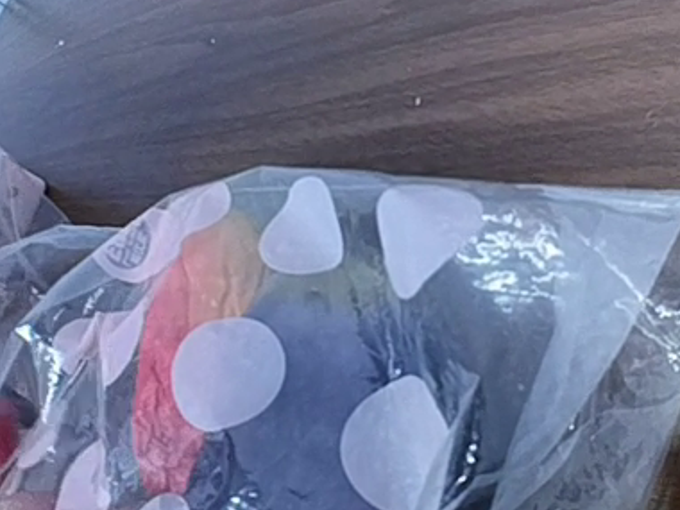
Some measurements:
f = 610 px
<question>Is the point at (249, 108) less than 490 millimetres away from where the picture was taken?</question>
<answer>Yes</answer>
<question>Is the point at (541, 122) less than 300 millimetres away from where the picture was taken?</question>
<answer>Yes</answer>
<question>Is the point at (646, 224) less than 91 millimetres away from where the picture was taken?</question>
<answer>No</answer>
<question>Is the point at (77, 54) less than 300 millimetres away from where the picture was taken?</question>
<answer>No</answer>
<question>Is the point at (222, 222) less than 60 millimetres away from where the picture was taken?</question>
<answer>No</answer>
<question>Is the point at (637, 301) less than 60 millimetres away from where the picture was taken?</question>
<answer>No</answer>
